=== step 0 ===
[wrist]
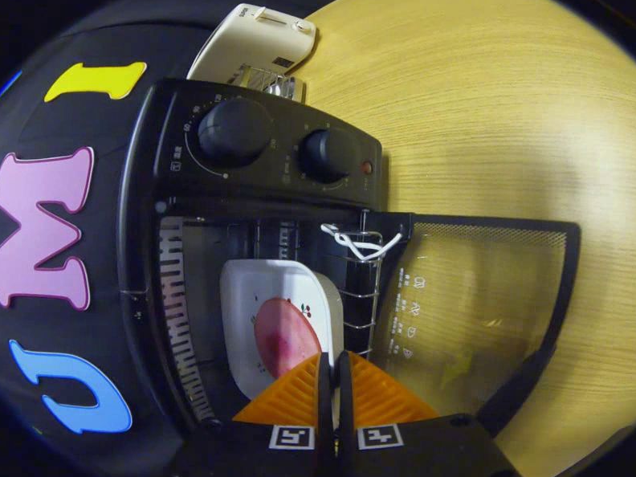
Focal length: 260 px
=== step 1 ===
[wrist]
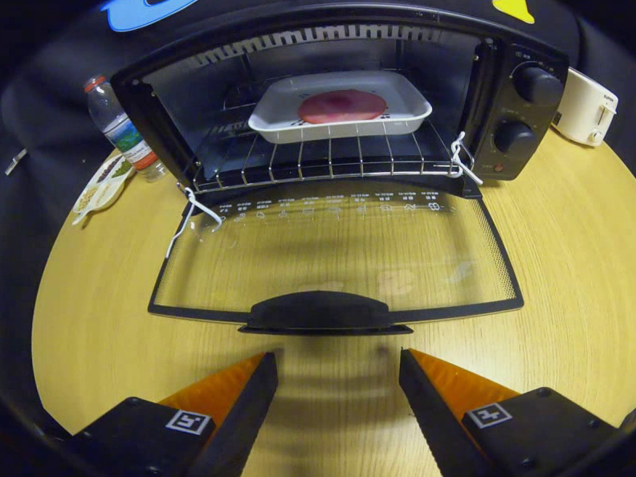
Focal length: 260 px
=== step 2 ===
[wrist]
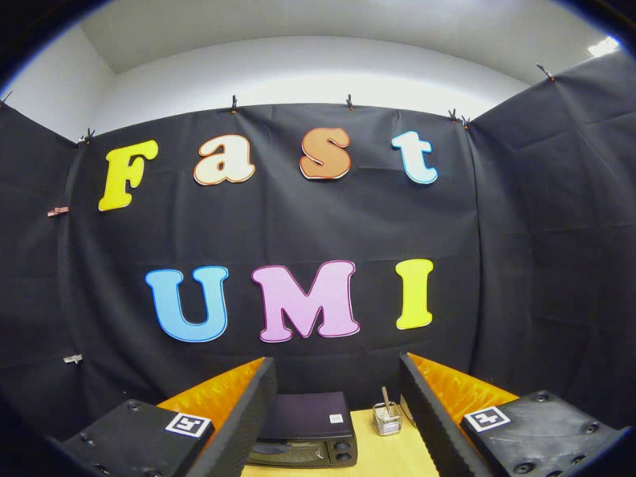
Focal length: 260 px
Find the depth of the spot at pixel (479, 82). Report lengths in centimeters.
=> approx. 101.5cm
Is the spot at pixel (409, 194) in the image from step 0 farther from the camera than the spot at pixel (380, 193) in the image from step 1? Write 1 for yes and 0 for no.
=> 0
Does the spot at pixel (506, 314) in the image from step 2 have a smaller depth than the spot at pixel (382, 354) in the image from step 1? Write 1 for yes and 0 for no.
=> 0
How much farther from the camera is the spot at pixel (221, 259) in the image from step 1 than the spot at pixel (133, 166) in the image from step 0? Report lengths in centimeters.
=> 13.3cm
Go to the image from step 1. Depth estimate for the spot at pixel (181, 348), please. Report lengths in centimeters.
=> approx. 17.1cm
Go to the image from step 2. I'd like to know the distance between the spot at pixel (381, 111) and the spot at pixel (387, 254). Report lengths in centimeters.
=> approx. 64.9cm
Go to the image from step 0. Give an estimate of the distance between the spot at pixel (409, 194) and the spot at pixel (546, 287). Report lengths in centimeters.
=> approx. 12.5cm
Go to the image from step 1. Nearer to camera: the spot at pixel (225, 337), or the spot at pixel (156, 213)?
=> the spot at pixel (225, 337)
